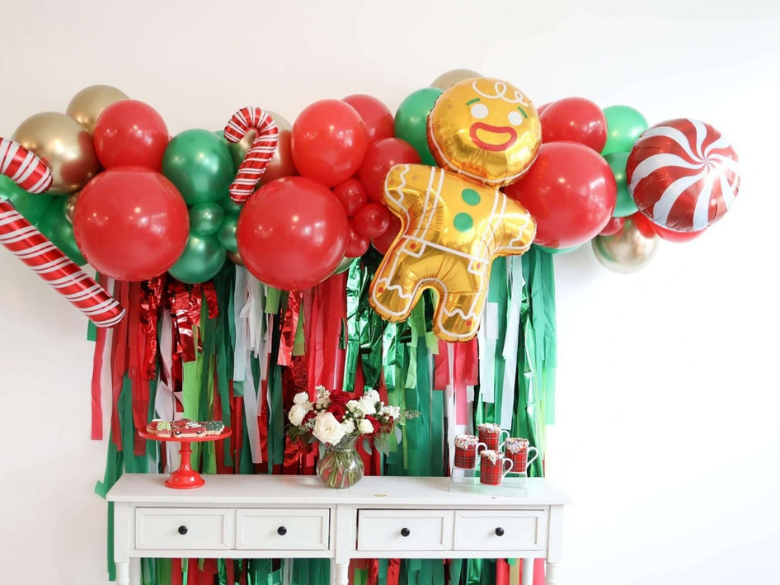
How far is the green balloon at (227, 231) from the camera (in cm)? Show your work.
Edge pixels: (228, 214), (228, 251)
True span ≈ 11.1 cm
Span in the image = 251 - 214 = 37 px
Focal length ≈ 680 px
Distance from the camera = focal length · true span / span in the image = 680 · 11.1 / 37 = 204.0 cm
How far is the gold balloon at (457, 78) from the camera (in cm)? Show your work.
Edge pixels: (430, 86), (473, 70)
True span ≈ 14.7 cm
Span in the image = √((473 - 430)² + (86 - 70)²) = 46 px
Distance from the camera = focal length · true span / span in the image = 680 · 14.7 / 46 = 217.3 cm
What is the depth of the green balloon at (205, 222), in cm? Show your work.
Edge pixels: (189, 216), (224, 216)
True span ≈ 10.3 cm
Span in the image = 224 - 189 = 35 px
Distance from the camera = focal length · true span / span in the image = 680 · 10.3 / 35 = 200.1 cm
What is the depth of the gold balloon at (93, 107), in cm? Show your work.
Edge pixels: (76, 121), (114, 86)
True span ≈ 15.4 cm
Span in the image = √((114 - 76)² + (121 - 86)²) = 52 px
Distance from the camera = focal length · true span / span in the image = 680 · 15.4 / 52 = 201.4 cm
